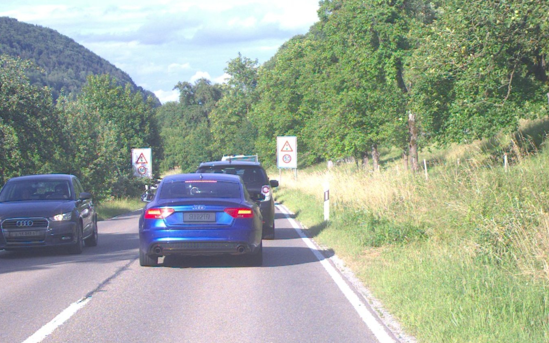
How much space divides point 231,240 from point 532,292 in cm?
702

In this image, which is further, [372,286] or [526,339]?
[372,286]

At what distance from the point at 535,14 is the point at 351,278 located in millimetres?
5652

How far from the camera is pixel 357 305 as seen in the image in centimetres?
1507

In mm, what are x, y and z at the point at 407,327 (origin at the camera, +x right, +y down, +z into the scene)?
(1270, 1478, 13222)

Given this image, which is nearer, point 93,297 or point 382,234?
point 93,297

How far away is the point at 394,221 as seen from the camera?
27086 mm

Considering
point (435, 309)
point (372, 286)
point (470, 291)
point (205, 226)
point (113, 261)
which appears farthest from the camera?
point (113, 261)

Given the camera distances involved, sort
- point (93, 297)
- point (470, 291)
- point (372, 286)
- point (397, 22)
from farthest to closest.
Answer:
point (397, 22) → point (372, 286) → point (93, 297) → point (470, 291)

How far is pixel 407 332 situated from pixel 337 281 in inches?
208

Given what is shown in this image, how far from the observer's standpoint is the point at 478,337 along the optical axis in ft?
36.6

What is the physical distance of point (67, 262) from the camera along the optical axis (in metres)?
22.0

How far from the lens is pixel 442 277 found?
15682 millimetres

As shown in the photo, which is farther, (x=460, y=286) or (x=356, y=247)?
(x=356, y=247)

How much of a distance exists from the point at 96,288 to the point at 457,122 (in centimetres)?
2862

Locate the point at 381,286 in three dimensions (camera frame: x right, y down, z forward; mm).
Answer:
(1325, 1415, 17131)

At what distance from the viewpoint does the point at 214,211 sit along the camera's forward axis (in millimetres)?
19762

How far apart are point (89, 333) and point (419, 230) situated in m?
12.9

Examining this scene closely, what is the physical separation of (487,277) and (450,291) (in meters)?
0.43

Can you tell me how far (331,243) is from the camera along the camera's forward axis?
27.0m

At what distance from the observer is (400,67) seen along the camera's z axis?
48.1 m

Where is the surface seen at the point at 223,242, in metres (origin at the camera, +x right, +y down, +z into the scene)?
(-0.72, 1.00, 19.62)

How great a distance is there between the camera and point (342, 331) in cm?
1268
